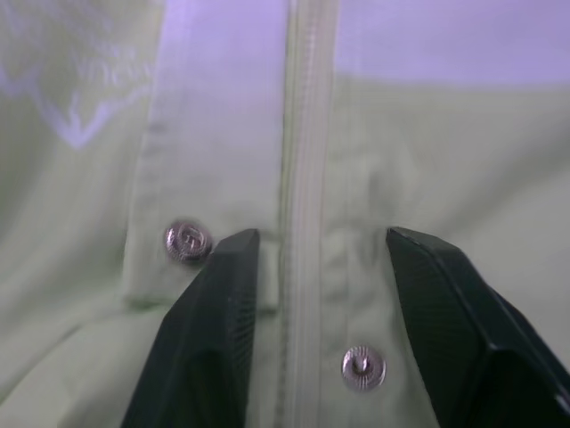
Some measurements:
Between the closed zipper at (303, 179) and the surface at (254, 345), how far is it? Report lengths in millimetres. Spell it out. Forty-eight millimetres.
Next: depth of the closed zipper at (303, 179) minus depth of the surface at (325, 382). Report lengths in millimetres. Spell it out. Twenty millimetres.
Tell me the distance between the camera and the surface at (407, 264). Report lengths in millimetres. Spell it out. Eighty-seven millimetres.
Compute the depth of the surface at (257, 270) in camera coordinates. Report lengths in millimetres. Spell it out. Ninety-five millimetres.
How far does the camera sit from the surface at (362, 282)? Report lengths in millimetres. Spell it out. Ninety-five millimetres.
